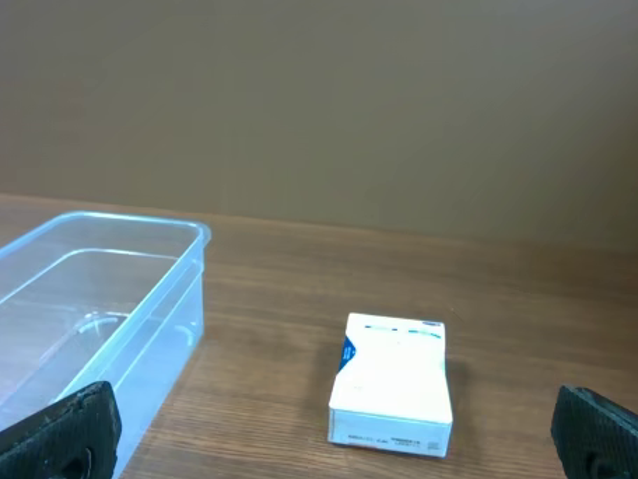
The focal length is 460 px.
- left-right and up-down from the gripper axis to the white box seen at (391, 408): 2.7 centimeters right, 15.1 centimeters down.
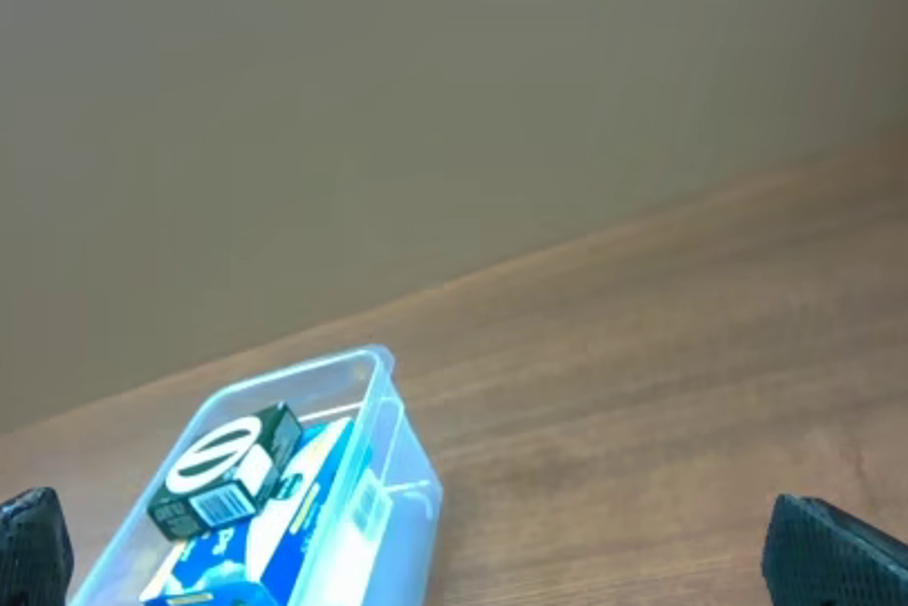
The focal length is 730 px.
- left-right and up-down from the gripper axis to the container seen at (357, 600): 3.7 centimeters left, 20.1 centimeters down.
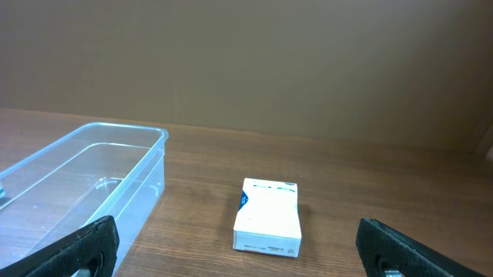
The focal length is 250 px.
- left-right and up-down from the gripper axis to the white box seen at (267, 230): 2.7 centimeters right, 15.1 centimeters down.
